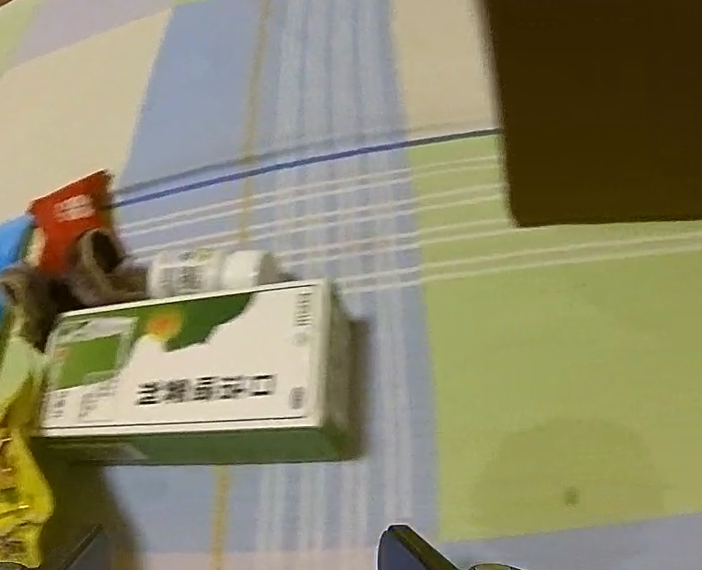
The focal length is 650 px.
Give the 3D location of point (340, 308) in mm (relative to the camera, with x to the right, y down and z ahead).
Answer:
(-4, 8, 238)

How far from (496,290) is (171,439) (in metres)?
0.129

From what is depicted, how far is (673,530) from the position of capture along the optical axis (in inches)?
7.15

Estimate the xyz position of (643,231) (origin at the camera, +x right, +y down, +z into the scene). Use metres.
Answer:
(0.115, -0.024, 0.244)

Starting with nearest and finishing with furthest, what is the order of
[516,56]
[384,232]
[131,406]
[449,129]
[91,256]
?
[516,56], [131,406], [91,256], [384,232], [449,129]

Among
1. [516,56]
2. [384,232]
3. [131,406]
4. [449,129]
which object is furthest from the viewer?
[449,129]

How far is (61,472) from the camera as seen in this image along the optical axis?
0.241 metres

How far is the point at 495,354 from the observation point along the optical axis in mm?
230

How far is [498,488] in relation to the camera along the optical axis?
0.668 feet

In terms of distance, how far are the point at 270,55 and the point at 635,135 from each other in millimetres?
216

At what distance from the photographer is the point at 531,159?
0.226 metres

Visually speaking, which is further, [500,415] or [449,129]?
[449,129]

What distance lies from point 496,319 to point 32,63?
0.386 metres

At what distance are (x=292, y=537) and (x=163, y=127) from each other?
0.764 feet

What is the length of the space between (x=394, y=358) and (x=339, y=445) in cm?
4.0

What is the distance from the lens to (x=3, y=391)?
273 millimetres

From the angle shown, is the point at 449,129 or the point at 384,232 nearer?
the point at 384,232

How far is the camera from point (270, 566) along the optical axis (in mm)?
205

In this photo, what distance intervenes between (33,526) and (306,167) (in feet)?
0.632

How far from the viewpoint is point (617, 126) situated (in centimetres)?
20.7

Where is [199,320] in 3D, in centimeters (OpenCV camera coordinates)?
(-5.3, 1.2, 22.9)

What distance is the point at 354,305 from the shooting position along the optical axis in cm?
25.5

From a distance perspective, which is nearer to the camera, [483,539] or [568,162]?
[483,539]
